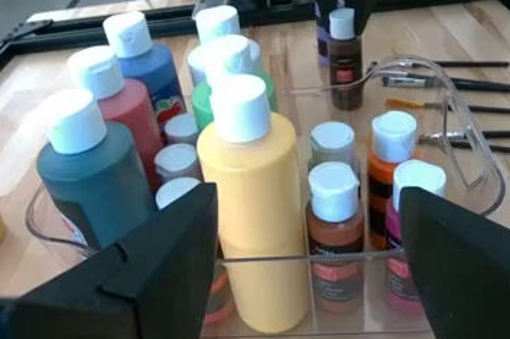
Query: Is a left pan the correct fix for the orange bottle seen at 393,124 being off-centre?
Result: no
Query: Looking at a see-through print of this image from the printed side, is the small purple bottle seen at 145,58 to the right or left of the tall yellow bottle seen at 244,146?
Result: left
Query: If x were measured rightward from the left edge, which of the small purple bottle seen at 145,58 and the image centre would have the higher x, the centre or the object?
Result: the centre
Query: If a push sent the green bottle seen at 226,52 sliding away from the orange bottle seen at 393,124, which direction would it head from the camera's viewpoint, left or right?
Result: left
